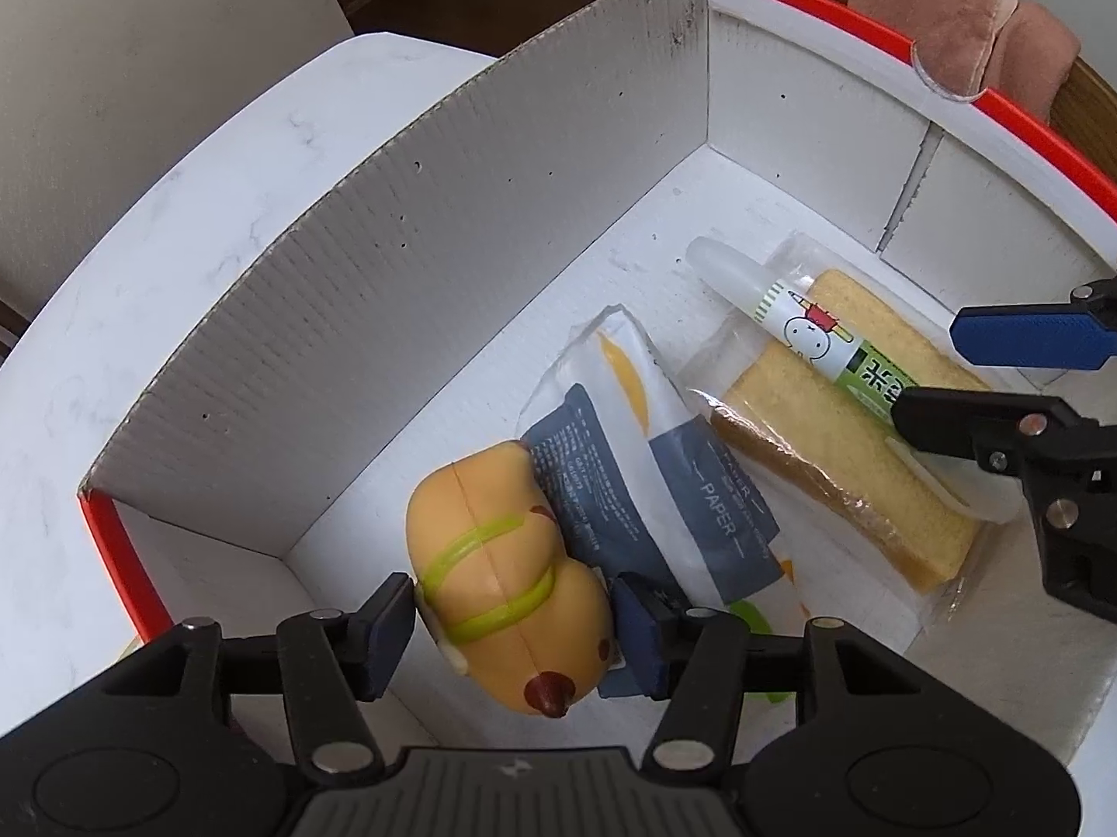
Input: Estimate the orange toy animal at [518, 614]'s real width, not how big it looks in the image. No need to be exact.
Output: About 4 cm.
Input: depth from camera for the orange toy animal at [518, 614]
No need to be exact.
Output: Estimated at 13 cm.
